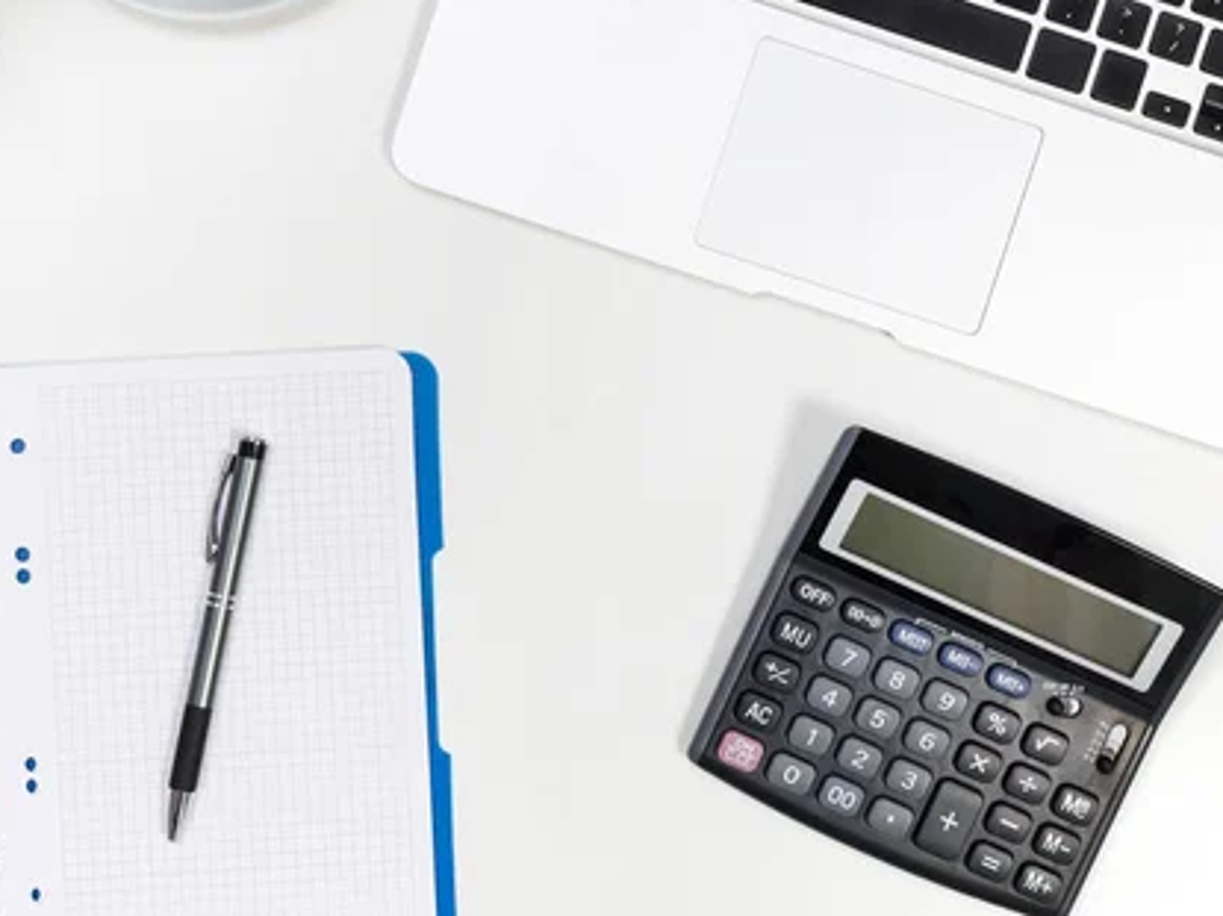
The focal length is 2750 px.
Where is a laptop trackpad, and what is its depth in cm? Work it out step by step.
Location: (867, 187)
Endpoints: (726, 142), (1009, 234)
Size in pixels = sqrt((1009 - 726)**2 + (234 - 142)**2) = 298 px
True size ~ 10.4 cm
Distance = focal length * true size / size in pixels = 2750 * 10.4 / 298 = 96.0 cm
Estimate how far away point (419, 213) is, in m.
0.97
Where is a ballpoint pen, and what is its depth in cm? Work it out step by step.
Location: (216, 617)
Endpoints: (172, 837), (249, 437)
Size in pixels = sqrt((249 - 172)**2 + (837 - 437)**2) = 407 px
True size ~ 14.4 cm
Distance = focal length * true size / size in pixels = 2750 * 14.4 / 407 = 97.3 cm
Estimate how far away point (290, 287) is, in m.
0.98
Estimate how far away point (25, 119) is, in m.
0.97
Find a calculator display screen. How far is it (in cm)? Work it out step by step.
Location: (1000, 584)
Endpoints: (835, 513), (1162, 658)
Size in pixels = sqrt((1162 - 835)**2 + (658 - 513)**2) = 358 px
True size ~ 12.5 cm
Distance = focal length * true size / size in pixels = 2750 * 12.5 / 358 = 96.0 cm
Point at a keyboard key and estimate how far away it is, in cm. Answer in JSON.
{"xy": [900, 7], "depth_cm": 94.6}
